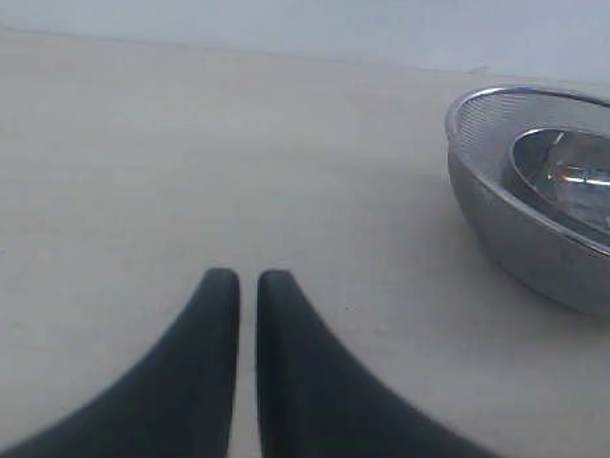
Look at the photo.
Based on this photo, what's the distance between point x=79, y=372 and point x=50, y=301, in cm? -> It's about 5 cm.
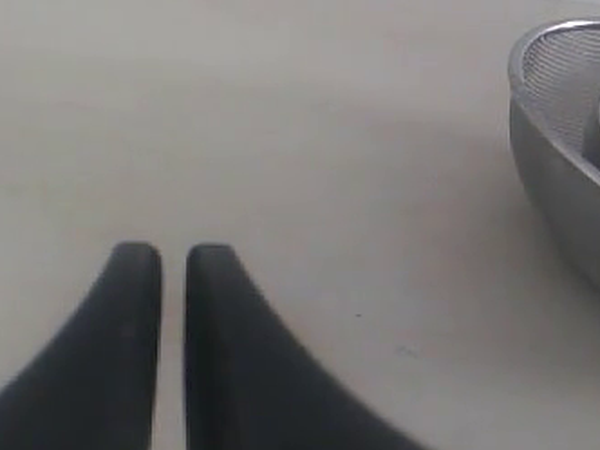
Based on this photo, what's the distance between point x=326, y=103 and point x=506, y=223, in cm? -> It's about 12 cm.
